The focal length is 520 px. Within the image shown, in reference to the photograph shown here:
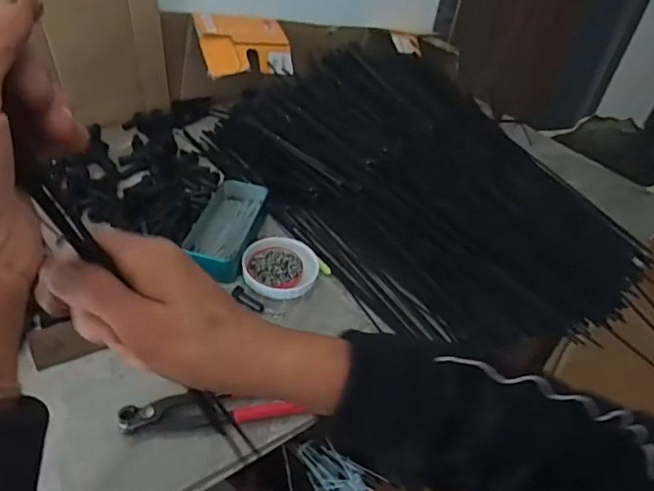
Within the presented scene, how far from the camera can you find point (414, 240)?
2.123 feet

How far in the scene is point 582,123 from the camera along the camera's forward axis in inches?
45.38

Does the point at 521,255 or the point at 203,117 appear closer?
the point at 521,255

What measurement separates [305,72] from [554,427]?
0.732 m

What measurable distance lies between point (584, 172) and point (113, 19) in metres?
0.808

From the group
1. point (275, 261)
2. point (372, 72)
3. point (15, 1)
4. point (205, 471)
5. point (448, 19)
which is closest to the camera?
point (15, 1)

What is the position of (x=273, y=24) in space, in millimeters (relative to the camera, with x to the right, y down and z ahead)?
(-97, -389, 938)

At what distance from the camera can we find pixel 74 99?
0.800m

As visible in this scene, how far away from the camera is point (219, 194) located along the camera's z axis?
2.336 feet

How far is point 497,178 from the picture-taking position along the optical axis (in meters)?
0.735

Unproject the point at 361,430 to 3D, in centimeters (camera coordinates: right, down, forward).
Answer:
(1.8, 9.8, 27.7)

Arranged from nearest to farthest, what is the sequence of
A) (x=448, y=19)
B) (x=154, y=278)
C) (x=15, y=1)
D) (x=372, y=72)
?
(x=15, y=1)
(x=154, y=278)
(x=372, y=72)
(x=448, y=19)

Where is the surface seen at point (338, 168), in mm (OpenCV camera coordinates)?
(13, -102, 712)

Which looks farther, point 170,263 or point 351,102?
point 351,102

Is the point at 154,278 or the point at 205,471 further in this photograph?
the point at 205,471

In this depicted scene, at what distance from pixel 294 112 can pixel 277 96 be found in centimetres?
4.7

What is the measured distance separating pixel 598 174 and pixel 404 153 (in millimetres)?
408

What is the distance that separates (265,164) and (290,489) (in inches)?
31.78

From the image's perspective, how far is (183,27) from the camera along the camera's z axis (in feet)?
2.808

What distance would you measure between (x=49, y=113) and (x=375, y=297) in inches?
18.14

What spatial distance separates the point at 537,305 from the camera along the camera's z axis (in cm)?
59.7

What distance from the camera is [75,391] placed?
0.474 metres

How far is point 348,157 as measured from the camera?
720 millimetres
